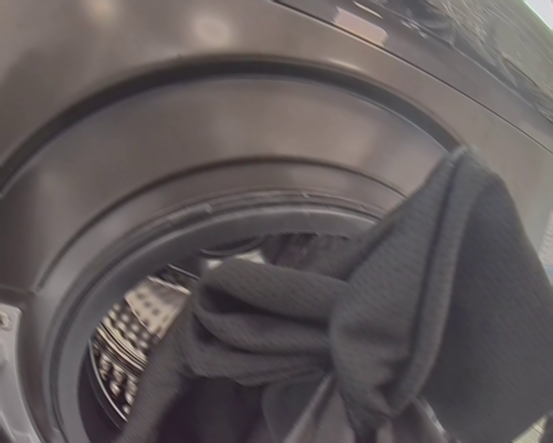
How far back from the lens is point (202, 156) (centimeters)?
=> 15.5cm
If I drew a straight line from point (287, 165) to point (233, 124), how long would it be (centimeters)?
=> 3.6cm
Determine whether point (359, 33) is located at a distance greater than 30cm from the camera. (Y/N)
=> N
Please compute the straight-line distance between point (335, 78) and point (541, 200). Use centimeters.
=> 22.5cm
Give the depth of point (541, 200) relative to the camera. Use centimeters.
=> 21.0cm
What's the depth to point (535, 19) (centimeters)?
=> 17.2cm
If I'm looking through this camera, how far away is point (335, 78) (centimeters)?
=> 15.1cm
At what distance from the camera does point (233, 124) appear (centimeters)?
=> 15.2cm
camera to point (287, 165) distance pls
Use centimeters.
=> 16.5cm
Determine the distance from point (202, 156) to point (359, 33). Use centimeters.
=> 10.5cm
